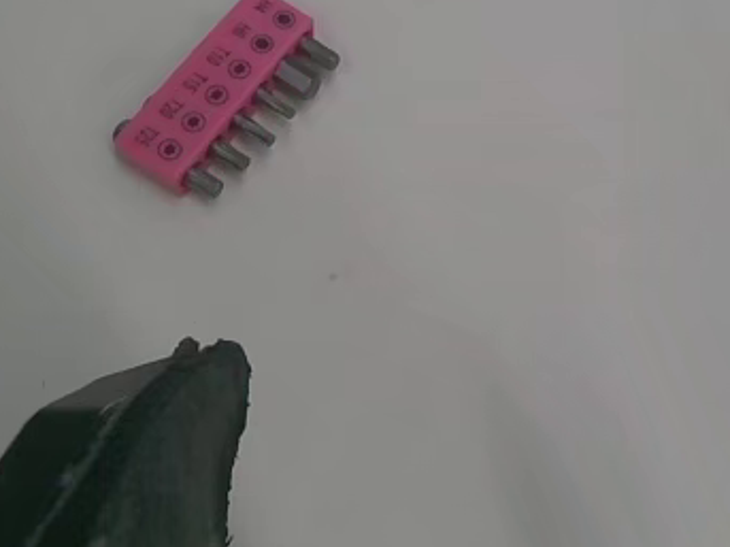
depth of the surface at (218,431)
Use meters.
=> Approximately 0.092 meters.
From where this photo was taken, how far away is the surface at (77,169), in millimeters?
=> Close to 176 millimeters.
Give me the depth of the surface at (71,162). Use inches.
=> Its depth is about 7.0 inches.
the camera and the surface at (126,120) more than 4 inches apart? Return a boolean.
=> true
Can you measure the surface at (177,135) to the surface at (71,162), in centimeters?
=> roughly 2.2 centimeters
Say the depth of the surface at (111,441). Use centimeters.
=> 7.0 centimeters.
